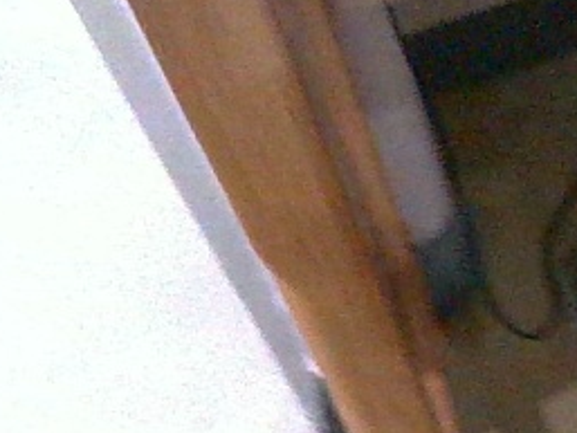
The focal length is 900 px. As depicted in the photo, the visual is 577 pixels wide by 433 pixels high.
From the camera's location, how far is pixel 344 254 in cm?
33.0

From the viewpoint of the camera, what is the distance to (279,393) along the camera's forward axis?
30.92 inches

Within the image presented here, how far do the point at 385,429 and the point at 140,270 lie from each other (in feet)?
1.129

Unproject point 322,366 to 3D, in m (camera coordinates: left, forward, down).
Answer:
(-0.014, 0.359, 0.060)

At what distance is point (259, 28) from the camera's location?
10.83 inches

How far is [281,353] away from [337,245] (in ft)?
1.469

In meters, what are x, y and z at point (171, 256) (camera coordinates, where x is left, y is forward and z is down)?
(0.084, 0.691, 0.031)

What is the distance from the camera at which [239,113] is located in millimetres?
290

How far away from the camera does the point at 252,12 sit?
271 mm

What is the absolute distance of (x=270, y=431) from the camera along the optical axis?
2.658ft

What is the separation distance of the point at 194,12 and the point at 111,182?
15.53 inches

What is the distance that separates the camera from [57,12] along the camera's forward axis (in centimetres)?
58.1

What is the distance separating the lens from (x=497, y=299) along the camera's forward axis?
3.485ft

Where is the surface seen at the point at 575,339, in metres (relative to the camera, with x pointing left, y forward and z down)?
(-0.323, 0.970, 0.137)

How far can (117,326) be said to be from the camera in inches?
28.40

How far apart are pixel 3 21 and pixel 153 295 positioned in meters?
0.225
